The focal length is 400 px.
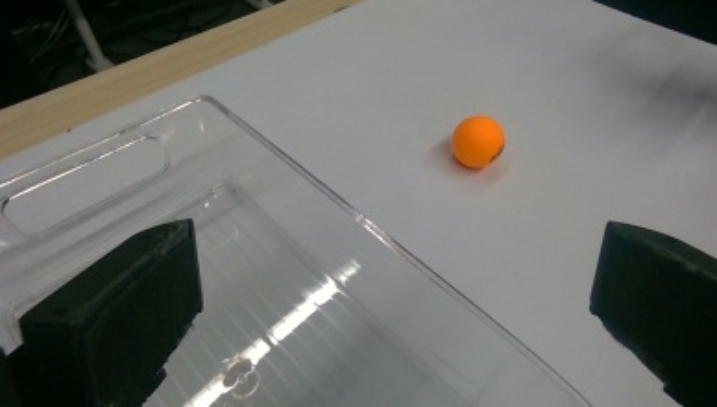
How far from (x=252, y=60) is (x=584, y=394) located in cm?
39.6

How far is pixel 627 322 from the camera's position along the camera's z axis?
0.253 ft

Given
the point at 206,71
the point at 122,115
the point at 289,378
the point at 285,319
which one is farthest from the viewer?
the point at 206,71

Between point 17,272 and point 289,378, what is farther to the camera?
point 17,272

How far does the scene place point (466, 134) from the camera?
307 millimetres

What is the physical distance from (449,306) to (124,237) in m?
0.221

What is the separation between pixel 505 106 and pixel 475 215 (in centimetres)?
14.6

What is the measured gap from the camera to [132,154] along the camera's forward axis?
1.050 feet

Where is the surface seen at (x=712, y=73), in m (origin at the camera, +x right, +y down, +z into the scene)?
(0.398, -0.147, 0.447)

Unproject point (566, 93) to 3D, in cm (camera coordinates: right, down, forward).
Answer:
(21.3, -11.3, 40.9)

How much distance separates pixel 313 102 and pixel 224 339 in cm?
22.8

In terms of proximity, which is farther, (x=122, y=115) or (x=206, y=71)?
(x=206, y=71)

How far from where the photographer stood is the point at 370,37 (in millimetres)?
454

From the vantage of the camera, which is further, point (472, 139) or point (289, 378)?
point (472, 139)

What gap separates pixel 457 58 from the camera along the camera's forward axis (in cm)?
43.9

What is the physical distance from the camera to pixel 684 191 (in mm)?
329

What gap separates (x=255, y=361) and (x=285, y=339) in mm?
20

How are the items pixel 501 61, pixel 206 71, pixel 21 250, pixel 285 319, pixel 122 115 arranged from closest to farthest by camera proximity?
pixel 285 319
pixel 21 250
pixel 122 115
pixel 206 71
pixel 501 61

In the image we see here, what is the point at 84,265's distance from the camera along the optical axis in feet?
0.831

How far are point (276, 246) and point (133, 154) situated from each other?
5.87 inches

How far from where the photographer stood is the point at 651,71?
44.3cm

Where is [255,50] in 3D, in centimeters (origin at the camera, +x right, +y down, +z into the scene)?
(-10.7, -16.0, 42.2)

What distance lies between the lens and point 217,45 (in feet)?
1.505
